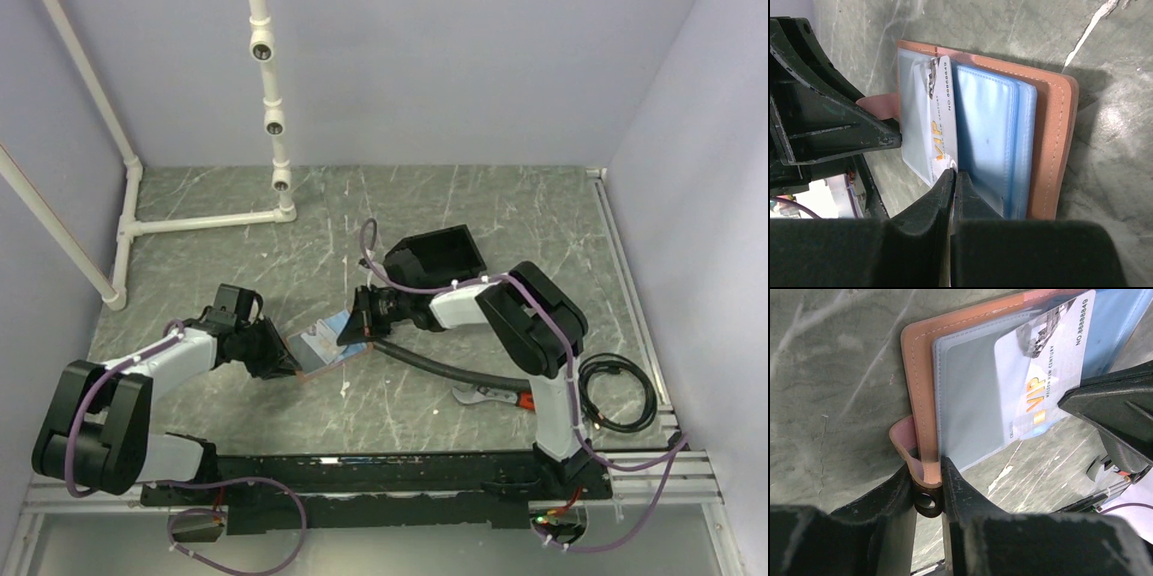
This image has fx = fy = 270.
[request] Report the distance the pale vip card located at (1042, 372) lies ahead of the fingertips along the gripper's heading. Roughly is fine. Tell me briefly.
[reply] Approx. 0.03 m.
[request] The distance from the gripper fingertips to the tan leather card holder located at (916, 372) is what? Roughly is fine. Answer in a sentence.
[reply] I'd put it at 0.06 m.
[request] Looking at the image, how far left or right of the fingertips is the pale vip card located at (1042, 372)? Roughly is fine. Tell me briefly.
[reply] 0.06 m to the right, roughly.
